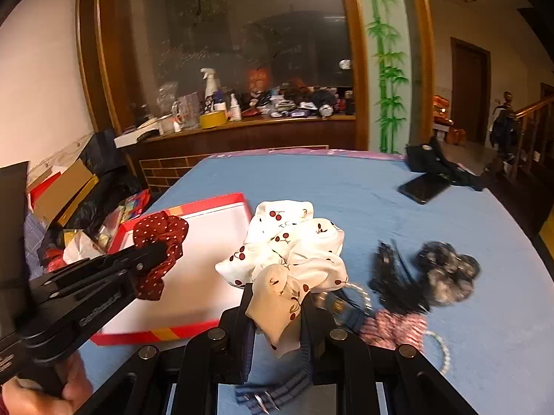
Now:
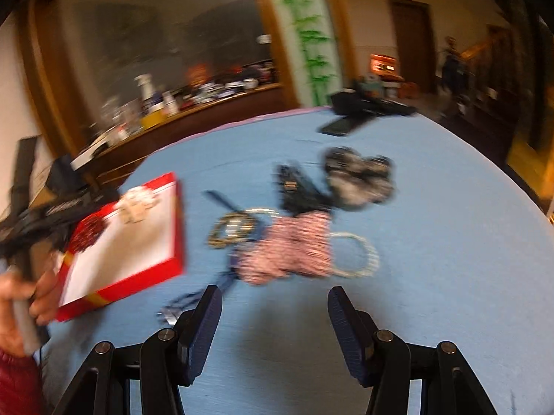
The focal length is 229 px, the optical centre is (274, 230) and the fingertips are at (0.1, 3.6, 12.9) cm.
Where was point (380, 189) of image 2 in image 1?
[464, 291]
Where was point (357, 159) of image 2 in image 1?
[454, 259]
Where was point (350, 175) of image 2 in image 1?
[446, 275]
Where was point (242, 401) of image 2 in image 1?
out of view
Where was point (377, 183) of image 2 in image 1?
[463, 286]
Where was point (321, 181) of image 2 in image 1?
[410, 263]
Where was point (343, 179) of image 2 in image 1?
[440, 280]
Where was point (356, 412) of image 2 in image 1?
out of view
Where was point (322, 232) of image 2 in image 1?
[421, 339]
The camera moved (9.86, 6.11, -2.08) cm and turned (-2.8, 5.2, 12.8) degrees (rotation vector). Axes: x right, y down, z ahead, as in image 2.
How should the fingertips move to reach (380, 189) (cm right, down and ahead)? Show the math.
Same point in image 1: (464, 291)
Lens distortion: too large to triangulate
Depth ≈ 24.6 cm
Right of the camera ≈ 12.5 cm
Down from the camera ≈ -4.9 cm
Offset = (right, down, depth) − fingertips = (12.5, -4.9, 24.6) − (0.1, 3.6, 12.9) = (12.4, -8.5, 11.7) cm
Between the fingers? no
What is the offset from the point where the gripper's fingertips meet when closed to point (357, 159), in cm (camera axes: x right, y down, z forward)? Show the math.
Same point in image 1: (454, 259)
Lens distortion: too large to triangulate
Depth ≈ 24.8 cm
Right of the camera ≈ 9.8 cm
Down from the camera ≈ -8.4 cm
Offset = (right, down, depth) − fingertips = (9.8, -8.4, 24.8) − (0.1, 3.6, 12.9) = (9.7, -12.0, 11.9) cm
Between the fingers? no
